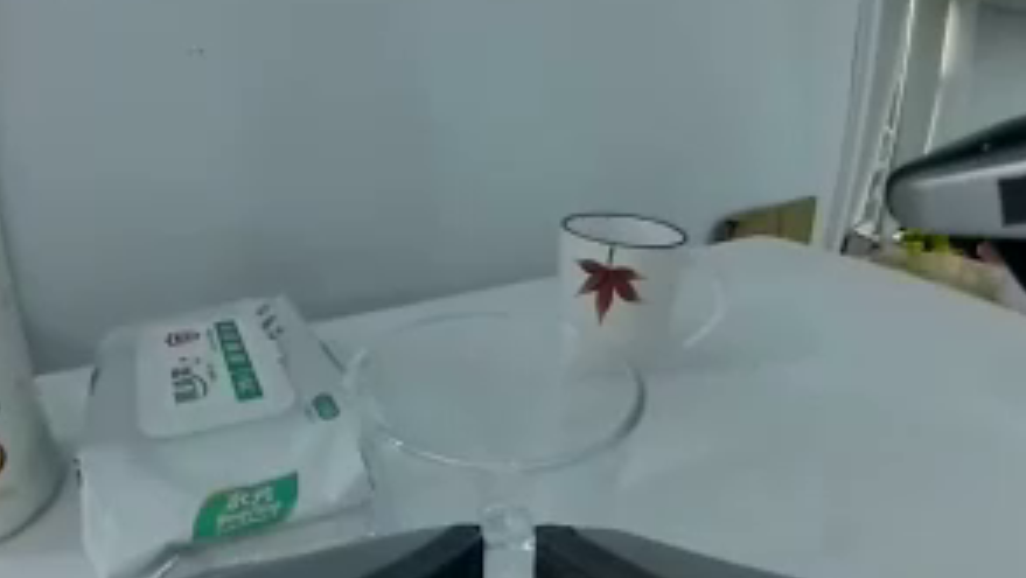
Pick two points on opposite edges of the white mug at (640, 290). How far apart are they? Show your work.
Real span ~ 9.3 cm
Endpoints: (640, 218), (640, 362)
Apparent span = 362 - 218 = 144 px
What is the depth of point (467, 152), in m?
0.573
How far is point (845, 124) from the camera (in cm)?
140.6
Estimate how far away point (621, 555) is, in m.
0.093
